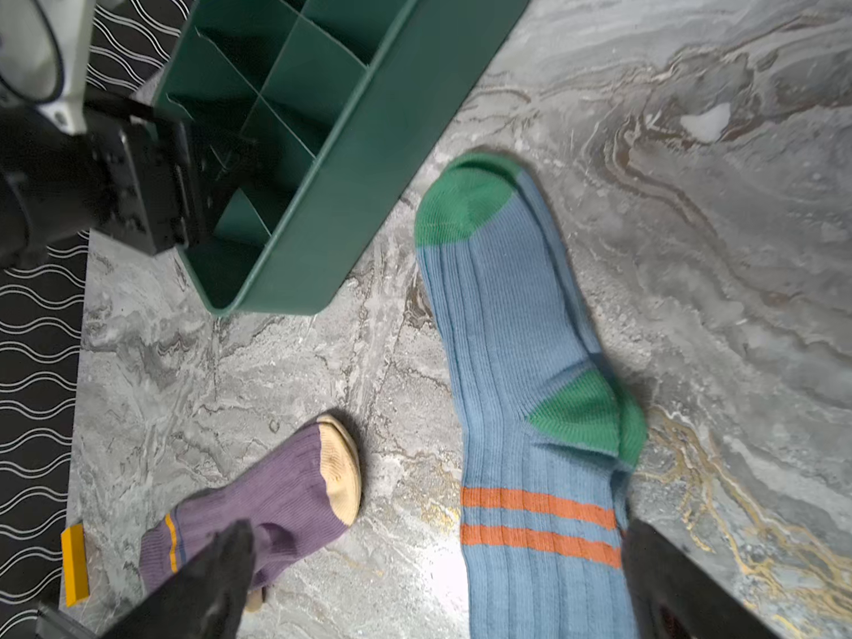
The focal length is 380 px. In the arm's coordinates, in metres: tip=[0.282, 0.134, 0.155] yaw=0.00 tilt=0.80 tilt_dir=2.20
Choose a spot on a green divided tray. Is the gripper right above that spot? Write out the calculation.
Green divided tray: at (362, 102)
Going straight down, the gripper lands at: (561, 462)
Gap right in the picture ≈ -0.084 m
Gap up in the picture ≈ 0.188 m
Picture right, in the arm's axes = (cos(yaw), sin(yaw)) = (cos(0.00), sin(0.00)) = (1.000, 0.000)
Picture up, in the arm's axes = (-sin(yaw), cos(yaw)) = (0.000, 1.000)
Move = gap right · picture right + gap up · picture up = -0.084 · (1.000, 0.000) + 0.188 · (0.000, 1.000) = (-0.084, 0.188) m
Target = tip + move = (0.282, 0.134) + (-0.084, 0.188) = (0.198, 0.322) m
Distance to move = √((-0.084)² + 0.188²) = 0.206 m
Lined up (within 0.02 m)? 0.206 ≥ 0.02, so no
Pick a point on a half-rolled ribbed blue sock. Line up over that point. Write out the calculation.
Half-rolled ribbed blue sock: at (554, 430)
Going straight down, the gripper lands at: (561, 462)
Gap right in the picture ≈ -0.003 m
Gap up in the picture ≈ 0.016 m
Picture right, in the arm's axes = (cos(yaw), sin(yaw)) = (cos(0.00), sin(0.00)) = (1.000, 0.000)
Picture up, in the arm's axes = (-sin(yaw), cos(yaw)) = (0.000, 1.000)
Move = gap right · picture right + gap up · picture up = -0.003 · (1.000, 0.000) + 0.016 · (0.000, 1.000) = (-0.003, 0.016) m
Target = tip + move = (0.282, 0.134) + (-0.003, 0.016) = (0.279, 0.150) m
Distance to move = √((-0.003)² + 0.016²) = 0.016 m
Already lined up (within 0.02 m)? 0.016 < 0.02, so yes
